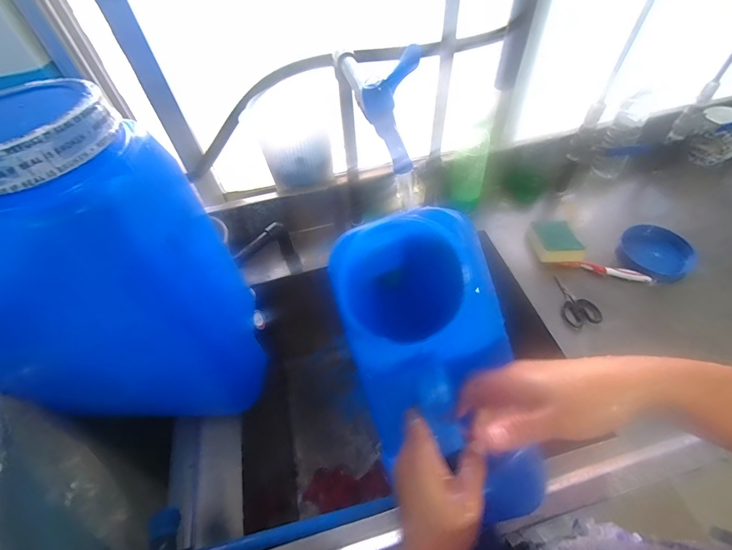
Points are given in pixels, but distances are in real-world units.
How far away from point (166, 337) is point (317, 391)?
56.1 centimetres

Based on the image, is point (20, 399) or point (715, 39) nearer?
point (20, 399)

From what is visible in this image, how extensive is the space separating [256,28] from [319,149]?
8.94 inches

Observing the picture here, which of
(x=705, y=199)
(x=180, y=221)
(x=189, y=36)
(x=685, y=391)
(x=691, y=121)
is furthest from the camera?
(x=705, y=199)

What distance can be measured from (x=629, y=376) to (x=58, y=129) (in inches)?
16.43

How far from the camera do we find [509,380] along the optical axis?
0.27m

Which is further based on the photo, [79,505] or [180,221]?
[79,505]

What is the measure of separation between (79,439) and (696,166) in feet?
4.26

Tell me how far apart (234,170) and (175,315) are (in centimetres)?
52.9

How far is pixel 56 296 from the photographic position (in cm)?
30.2

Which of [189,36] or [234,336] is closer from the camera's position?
[234,336]

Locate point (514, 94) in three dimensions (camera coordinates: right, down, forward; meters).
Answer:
(0.316, -0.383, 0.739)

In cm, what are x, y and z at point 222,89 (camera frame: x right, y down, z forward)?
(-27.1, -35.1, 66.3)

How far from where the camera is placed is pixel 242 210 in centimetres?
68.2

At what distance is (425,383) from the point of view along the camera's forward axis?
0.30 metres

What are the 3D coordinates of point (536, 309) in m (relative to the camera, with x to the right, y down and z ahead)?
(0.300, 0.061, 0.609)

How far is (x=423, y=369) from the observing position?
12.43 inches

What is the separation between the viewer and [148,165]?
296mm

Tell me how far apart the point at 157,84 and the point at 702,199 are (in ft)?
4.03

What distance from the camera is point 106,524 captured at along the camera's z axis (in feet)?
1.65

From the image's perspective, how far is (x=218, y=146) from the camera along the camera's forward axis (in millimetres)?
721

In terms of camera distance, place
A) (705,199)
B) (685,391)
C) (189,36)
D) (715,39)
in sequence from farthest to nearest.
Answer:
(715,39) > (705,199) > (189,36) > (685,391)

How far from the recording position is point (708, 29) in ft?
3.36
